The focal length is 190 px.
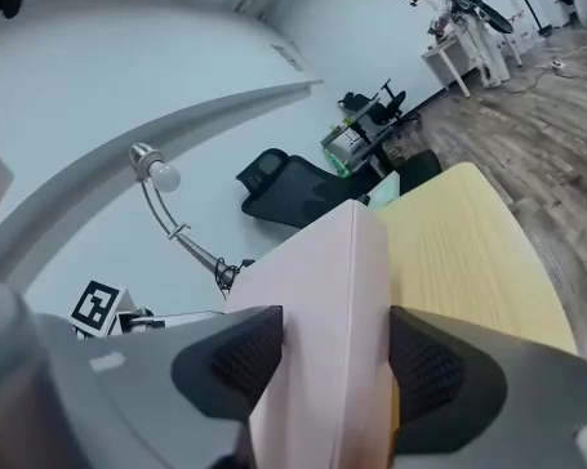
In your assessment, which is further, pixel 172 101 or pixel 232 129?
pixel 232 129

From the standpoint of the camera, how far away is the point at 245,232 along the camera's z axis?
106.0cm

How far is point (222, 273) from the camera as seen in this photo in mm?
475

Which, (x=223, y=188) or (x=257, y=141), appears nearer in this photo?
(x=223, y=188)

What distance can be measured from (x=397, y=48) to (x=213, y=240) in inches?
140.14

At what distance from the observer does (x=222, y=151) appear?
1146 mm

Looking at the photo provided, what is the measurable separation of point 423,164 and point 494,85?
2059 millimetres

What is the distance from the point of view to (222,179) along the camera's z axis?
1084 millimetres

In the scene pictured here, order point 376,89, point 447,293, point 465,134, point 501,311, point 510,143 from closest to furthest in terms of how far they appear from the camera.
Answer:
point 501,311
point 447,293
point 510,143
point 465,134
point 376,89

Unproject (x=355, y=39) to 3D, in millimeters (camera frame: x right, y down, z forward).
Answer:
(801, -3031, 2064)

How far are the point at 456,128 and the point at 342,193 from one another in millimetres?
1556

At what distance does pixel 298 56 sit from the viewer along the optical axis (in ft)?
7.92

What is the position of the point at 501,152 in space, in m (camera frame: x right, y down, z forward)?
(1.347, -0.526, 0.763)

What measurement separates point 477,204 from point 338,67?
3.60 m

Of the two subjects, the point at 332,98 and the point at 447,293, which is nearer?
the point at 447,293

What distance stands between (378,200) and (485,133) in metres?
1.33

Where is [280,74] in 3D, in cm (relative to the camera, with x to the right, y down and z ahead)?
(-21.8, -172.3, 174.9)

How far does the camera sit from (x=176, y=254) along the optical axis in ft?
2.66

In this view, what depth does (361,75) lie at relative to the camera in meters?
2.42

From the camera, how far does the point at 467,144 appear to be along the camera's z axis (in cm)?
108.2

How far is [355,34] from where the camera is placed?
2008mm

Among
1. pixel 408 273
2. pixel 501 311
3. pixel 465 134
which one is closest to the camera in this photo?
pixel 501 311

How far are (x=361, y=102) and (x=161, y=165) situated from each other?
3.16 m
